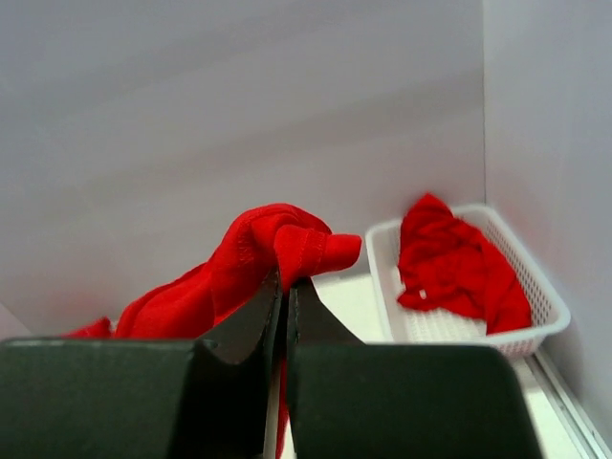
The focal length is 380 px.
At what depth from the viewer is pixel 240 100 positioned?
0.680 metres

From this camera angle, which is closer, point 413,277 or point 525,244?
point 525,244

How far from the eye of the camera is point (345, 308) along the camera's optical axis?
794 mm

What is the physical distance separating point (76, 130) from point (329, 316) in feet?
2.586

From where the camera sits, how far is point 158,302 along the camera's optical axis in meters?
0.154

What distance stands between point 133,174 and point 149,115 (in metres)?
0.134

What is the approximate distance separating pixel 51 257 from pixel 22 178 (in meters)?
0.204

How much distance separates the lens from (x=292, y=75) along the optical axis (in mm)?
655

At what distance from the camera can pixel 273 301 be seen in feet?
0.343

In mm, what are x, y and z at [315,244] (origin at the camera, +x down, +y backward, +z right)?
(3, -128, 3)

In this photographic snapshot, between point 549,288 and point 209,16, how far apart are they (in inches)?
26.98

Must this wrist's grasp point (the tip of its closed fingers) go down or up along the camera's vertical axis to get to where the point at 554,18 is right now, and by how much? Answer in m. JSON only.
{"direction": "up", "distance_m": 0.268}

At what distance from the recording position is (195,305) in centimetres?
14.8

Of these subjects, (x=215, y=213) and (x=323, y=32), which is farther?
(x=215, y=213)

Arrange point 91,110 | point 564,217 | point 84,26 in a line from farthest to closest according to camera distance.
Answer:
point 91,110 > point 84,26 > point 564,217

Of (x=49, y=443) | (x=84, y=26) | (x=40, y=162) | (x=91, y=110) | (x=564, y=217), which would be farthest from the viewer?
(x=40, y=162)

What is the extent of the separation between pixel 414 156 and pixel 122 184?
0.596 meters

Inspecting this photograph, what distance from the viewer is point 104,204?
0.795 metres

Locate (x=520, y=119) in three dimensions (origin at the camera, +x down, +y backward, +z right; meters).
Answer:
(-0.176, -0.562, 0.325)

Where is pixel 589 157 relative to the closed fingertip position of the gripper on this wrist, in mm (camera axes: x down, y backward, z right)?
(-106, -273, 330)

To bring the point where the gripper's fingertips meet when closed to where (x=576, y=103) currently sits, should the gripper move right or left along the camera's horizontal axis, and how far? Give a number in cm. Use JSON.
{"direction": "right", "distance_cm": 31.5}

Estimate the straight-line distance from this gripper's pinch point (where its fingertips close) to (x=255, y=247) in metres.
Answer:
0.018

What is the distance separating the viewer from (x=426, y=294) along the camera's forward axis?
736mm

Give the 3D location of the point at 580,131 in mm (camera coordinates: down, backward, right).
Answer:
(-120, -427, 317)

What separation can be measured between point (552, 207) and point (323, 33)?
17.50 inches

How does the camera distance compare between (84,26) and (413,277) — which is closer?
(84,26)

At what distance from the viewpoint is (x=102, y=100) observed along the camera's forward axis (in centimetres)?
67.8
